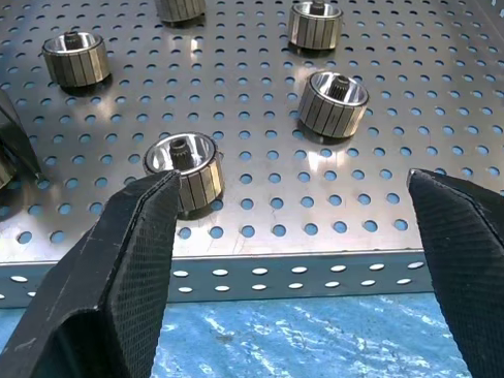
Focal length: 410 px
For the rollers, the width is 3.4 centimeters.
Looking through the camera, the rollers is about 21.1 centimeters away.
